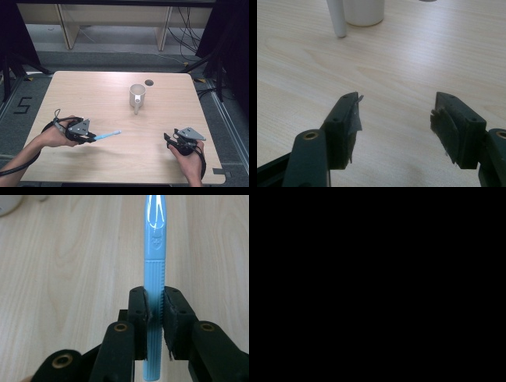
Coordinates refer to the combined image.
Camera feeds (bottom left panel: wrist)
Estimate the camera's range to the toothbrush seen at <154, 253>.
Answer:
83 mm
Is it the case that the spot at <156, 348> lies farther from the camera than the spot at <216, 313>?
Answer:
nope
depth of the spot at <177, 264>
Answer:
174 mm
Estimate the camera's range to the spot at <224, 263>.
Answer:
162 mm
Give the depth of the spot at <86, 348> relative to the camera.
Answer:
167 mm
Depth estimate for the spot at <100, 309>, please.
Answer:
177 mm
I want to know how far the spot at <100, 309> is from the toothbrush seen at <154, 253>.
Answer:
109 mm
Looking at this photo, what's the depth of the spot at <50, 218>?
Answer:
239 mm
